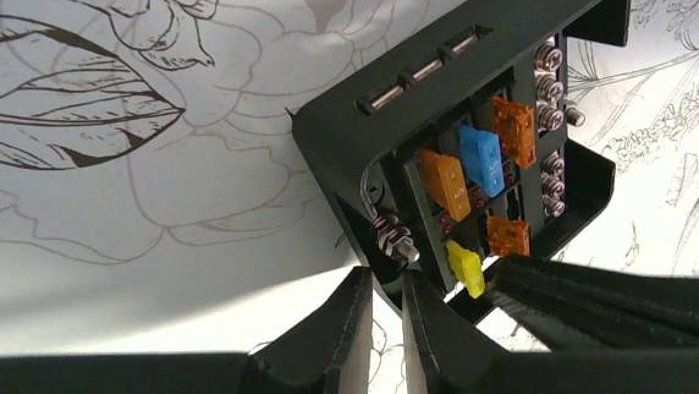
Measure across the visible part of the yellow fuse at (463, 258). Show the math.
True size ≈ 1.8 cm
Opposite edges: (452, 239), (482, 292)
Size in the image = sqrt((482 - 452)^2 + (292 - 239)^2) = 61 px
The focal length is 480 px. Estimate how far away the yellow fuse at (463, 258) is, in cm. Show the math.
Distance from the camera = focal length * true size / size in the image = 480 * 1.8 / 61 = 14.2 cm
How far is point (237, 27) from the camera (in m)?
0.100
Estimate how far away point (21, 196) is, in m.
0.092
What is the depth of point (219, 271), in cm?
12.8
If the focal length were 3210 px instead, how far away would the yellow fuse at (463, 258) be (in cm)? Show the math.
Distance from the camera = focal length * true size / size in the image = 3210 * 1.8 / 61 = 94.7 cm
